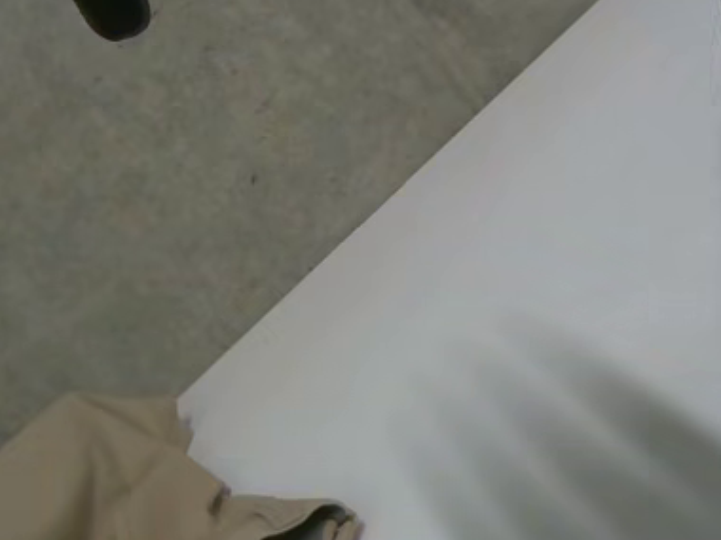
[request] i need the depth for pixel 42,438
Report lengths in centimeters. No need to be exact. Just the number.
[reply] 55
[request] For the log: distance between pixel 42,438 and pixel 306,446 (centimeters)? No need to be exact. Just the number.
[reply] 21
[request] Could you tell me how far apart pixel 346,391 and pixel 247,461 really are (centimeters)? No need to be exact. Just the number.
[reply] 8
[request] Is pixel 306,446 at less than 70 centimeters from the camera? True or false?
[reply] true
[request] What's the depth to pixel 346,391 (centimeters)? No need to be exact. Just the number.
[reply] 47
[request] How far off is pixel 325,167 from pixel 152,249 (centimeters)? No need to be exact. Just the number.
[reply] 17
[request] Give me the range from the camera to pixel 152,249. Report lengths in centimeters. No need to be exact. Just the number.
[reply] 68
